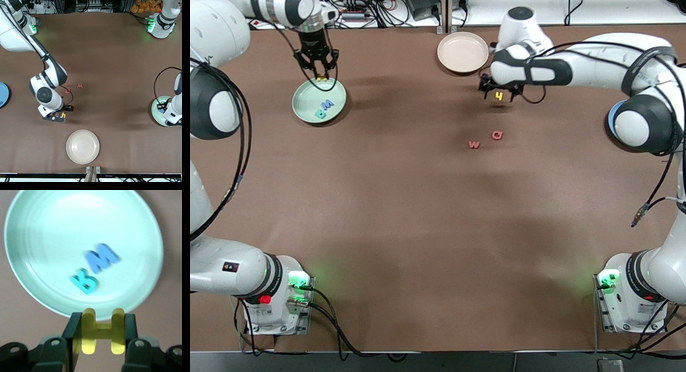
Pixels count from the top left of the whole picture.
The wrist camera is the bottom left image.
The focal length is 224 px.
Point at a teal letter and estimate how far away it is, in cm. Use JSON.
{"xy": [84, 280], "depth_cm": 30.5}
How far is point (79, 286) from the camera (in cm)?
31.0
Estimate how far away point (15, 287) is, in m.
0.339
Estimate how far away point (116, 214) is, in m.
0.272
